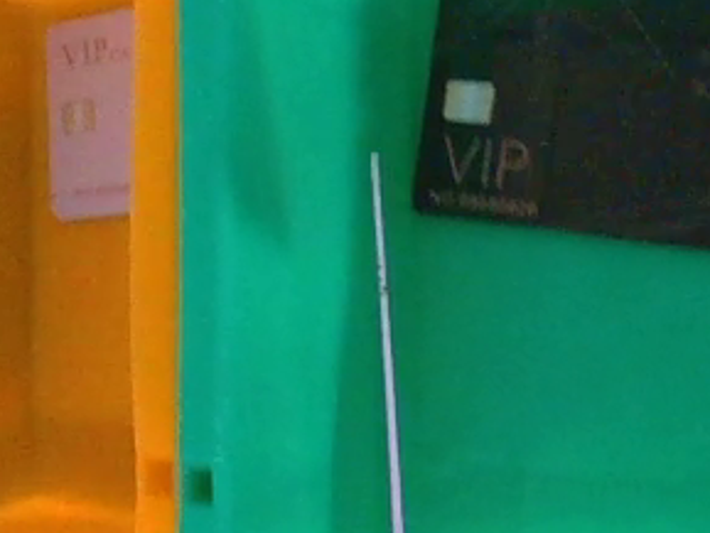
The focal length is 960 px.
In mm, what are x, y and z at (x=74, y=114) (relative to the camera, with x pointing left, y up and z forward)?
(77, 42, 267)

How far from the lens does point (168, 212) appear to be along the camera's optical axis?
163 millimetres

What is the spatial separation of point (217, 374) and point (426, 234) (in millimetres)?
78

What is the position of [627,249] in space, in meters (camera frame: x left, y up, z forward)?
(-0.057, 0.003, 0.200)

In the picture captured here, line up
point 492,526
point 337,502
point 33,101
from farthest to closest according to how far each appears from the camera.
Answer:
1. point 33,101
2. point 492,526
3. point 337,502

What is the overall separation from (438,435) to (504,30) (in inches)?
3.59

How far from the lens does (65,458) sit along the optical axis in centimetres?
26.8

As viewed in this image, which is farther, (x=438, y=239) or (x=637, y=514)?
(x=438, y=239)

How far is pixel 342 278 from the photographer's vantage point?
7.44 inches

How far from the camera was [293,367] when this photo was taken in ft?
0.572

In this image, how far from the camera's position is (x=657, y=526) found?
0.637 ft

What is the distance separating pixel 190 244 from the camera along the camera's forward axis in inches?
6.27

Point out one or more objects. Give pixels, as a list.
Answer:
- edge-on card [396,524]

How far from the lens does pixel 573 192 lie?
0.203 m

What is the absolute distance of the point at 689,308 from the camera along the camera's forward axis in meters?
0.194

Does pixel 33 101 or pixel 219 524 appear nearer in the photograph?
pixel 219 524

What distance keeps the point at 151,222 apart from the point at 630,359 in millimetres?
102

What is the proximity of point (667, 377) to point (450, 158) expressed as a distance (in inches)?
2.63
